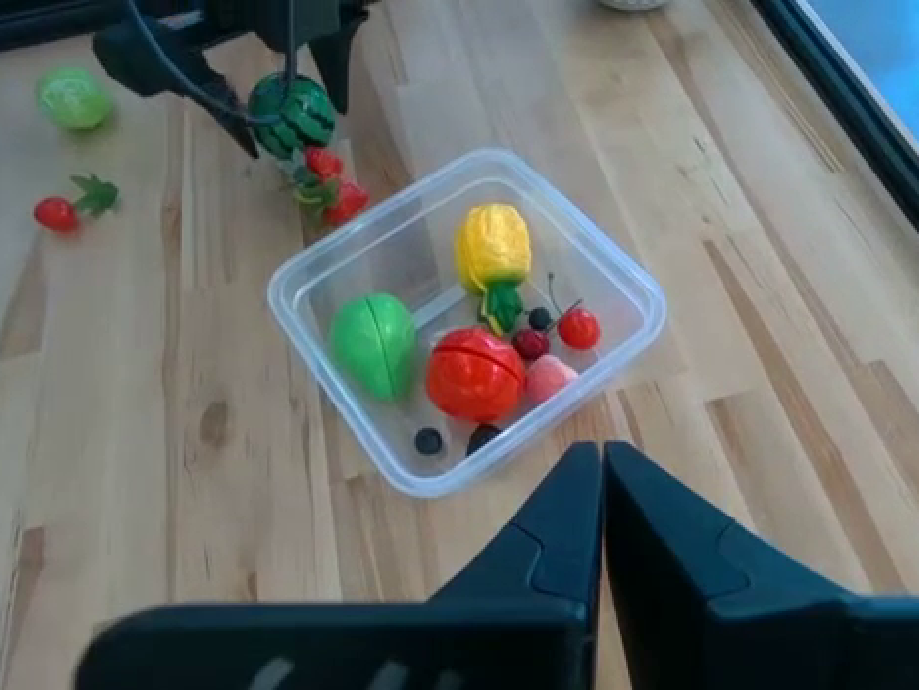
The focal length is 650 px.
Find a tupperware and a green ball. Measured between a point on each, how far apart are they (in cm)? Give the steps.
Tupperware: pixel (385, 254), depth ≈ 44.3 cm
Green ball: pixel (72, 100), depth ≈ 49.0 cm
Difference across the image ≈ 28.2 cm
Depth difference = 49.0 − 44.3 = 4.7 cm
Distance = √(difference across the image² + depth difference²) = √(28.2² + 4.7²) = 28.6 cm
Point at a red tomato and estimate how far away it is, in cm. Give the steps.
Pixel: (474, 363)
Edge pixels: (435, 351), (515, 405)
Span in the image = √((515 − 435)² + (405 − 351)²) = 97 px
Real span ≈ 5.3 cm
Depth = focal length × real span ÷ span in the image = 650 × 5.3 ÷ 97 = 35.5 cm
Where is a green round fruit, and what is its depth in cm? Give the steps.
Pixel: (371, 328)
Edge pixels: (372, 294), (372, 393)
Span in the image = 393 − 294 = 99 px
Real span ≈ 5.8 cm
Depth = focal length × real span ÷ span in the image = 650 × 5.8 ÷ 99 = 38.1 cm
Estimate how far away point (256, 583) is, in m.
0.35
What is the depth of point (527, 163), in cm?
47.6
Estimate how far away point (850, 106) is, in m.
0.47
